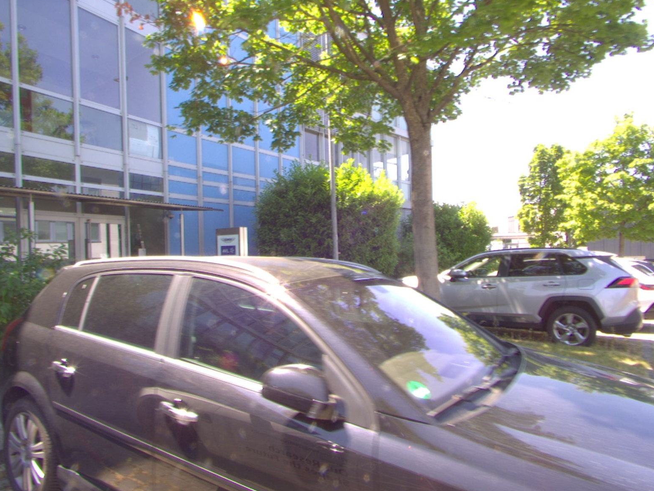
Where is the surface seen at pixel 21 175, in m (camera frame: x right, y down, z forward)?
(-6.32, -1.40, 8.39)

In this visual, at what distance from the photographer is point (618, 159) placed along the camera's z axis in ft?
75.0

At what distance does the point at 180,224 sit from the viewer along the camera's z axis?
467 inches

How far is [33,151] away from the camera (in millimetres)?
8656

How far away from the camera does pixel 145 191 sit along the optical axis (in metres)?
10.9

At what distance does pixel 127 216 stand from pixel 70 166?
66.1 inches

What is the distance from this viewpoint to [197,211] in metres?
12.4

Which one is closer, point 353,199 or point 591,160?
point 353,199

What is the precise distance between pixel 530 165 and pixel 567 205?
3.34 m

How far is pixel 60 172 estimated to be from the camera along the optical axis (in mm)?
10357

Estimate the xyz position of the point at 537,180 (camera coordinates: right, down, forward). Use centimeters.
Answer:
(1371, -410, 2760)

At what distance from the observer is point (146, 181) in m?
11.9

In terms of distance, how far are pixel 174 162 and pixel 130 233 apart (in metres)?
2.49

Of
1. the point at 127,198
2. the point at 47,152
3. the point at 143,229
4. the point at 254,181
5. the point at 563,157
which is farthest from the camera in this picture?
the point at 563,157

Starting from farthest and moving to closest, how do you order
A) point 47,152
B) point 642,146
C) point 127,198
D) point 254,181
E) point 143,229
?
point 642,146 → point 254,181 → point 143,229 → point 127,198 → point 47,152

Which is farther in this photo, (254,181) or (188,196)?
(254,181)

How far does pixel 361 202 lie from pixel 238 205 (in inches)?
181

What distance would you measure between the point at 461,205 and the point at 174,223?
13046 millimetres

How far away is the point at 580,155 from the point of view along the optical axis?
21710mm

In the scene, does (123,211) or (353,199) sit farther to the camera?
(123,211)

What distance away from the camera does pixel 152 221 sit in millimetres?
11871

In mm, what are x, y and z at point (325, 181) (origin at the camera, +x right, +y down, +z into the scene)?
(-58, -1723, 11739)

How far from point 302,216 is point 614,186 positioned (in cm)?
1916
